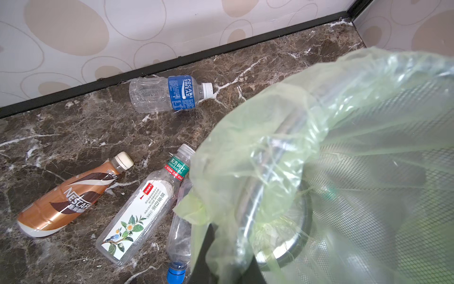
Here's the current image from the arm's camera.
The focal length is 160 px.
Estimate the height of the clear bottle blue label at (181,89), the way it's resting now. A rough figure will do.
I'd say 6 cm.

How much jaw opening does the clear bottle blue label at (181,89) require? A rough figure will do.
Around 5 cm across.

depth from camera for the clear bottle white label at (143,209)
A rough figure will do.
I'd estimate 26 cm.

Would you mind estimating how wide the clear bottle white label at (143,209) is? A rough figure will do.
Somewhere near 4 cm.

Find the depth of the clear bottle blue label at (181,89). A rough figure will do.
It's roughly 31 cm from the lens.

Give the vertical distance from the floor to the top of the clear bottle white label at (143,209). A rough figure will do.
It reaches 6 cm.

